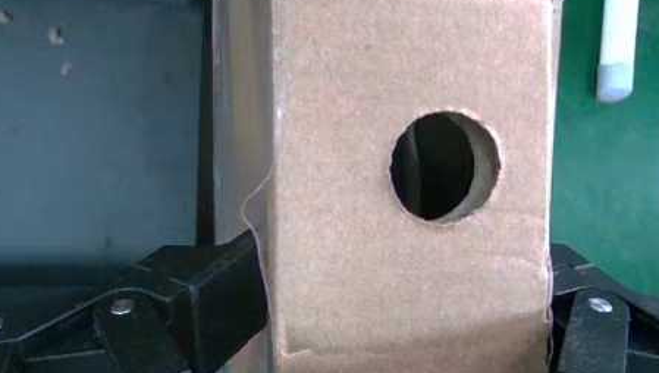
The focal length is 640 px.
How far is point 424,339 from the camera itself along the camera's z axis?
11.5 cm

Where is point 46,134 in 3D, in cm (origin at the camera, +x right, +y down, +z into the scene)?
(-17.6, -3.2, 39.9)

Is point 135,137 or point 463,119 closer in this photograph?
point 463,119

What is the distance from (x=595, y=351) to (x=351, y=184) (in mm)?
48

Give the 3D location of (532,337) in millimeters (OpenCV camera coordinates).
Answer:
(38, 28, 118)

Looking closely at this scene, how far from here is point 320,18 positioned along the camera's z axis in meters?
0.109

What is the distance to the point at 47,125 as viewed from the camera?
0.398m

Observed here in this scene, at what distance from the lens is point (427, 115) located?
0.113 meters

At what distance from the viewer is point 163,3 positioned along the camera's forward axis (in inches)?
15.58

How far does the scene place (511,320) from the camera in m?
0.117

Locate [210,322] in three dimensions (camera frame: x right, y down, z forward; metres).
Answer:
(-0.023, 0.026, 0.121)

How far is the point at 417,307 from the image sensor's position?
114mm

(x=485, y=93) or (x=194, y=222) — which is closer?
(x=485, y=93)

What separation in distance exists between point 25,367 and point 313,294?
1.89 inches

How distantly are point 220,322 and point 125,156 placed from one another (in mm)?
311

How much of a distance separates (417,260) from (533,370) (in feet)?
0.102

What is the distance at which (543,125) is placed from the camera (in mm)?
115

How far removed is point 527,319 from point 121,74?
1.128 ft

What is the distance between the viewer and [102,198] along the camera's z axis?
0.411m

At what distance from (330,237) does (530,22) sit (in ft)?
0.171
